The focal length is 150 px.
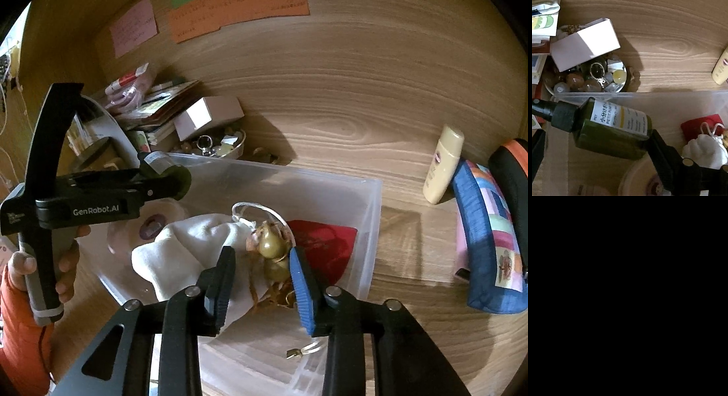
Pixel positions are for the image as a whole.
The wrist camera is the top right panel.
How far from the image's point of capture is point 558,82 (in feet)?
0.510

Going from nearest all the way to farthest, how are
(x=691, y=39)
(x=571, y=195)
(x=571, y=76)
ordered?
(x=571, y=195) < (x=571, y=76) < (x=691, y=39)

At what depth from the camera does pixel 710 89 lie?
31.7cm

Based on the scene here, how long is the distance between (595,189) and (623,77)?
0.438ft

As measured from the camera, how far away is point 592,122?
0.308ft

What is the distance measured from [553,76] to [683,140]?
19.9 cm

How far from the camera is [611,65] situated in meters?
0.192

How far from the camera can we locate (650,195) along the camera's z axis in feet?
0.327

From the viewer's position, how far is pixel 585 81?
162 millimetres

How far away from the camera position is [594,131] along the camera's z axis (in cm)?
9.4

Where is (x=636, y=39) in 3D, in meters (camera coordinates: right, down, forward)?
(0.014, -0.095, 0.237)

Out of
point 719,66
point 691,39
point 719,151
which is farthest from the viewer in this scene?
point 719,66

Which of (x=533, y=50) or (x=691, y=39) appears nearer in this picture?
(x=533, y=50)

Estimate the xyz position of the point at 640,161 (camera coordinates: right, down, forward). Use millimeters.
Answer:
(10, 50, 114)

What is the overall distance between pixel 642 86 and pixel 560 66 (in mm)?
157

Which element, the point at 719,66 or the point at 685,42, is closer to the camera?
the point at 685,42

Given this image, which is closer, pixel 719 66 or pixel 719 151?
pixel 719 151

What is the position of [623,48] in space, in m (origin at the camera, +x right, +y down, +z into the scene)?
(-0.010, -0.082, 0.242)

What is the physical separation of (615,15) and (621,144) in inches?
6.99

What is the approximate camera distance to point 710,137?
0.467 ft

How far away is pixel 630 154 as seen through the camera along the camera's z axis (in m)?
0.103

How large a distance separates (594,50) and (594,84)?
0.125ft

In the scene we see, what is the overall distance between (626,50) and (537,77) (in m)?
0.164
